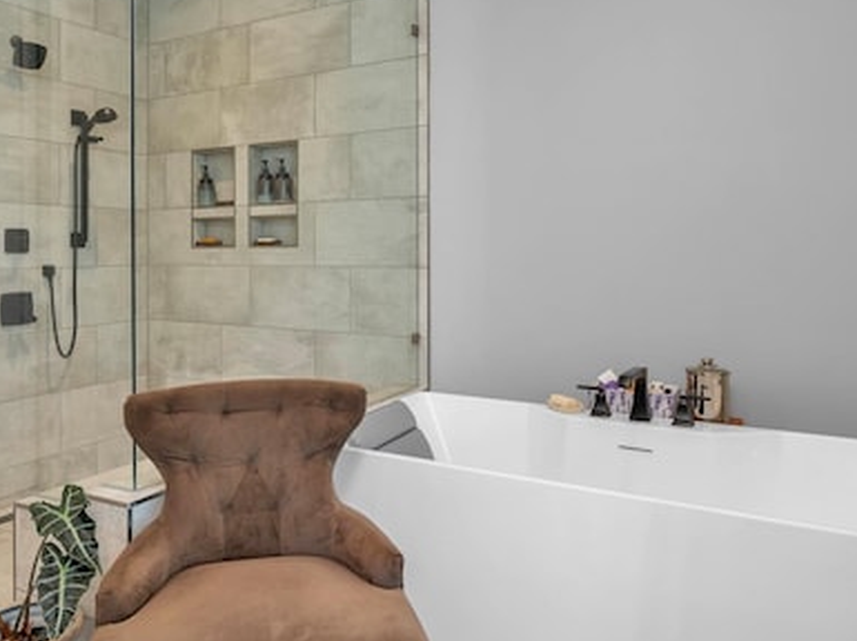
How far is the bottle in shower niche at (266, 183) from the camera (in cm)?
259.0
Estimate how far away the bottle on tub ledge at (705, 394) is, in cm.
236.7
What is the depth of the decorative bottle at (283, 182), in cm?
262.1
